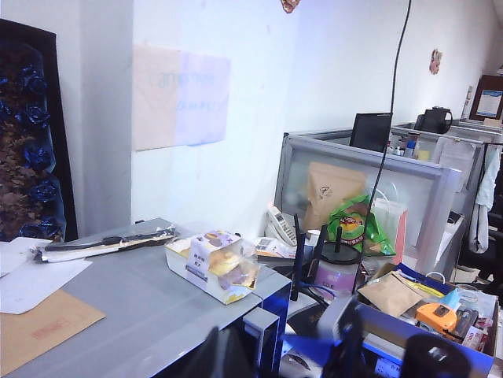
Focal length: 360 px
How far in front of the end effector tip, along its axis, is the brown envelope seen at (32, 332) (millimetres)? About 189 millimetres, forward only.
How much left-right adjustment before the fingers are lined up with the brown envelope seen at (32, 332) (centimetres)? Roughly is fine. Probably 23 centimetres left.
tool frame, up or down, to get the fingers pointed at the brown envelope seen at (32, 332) Move the gripper down.
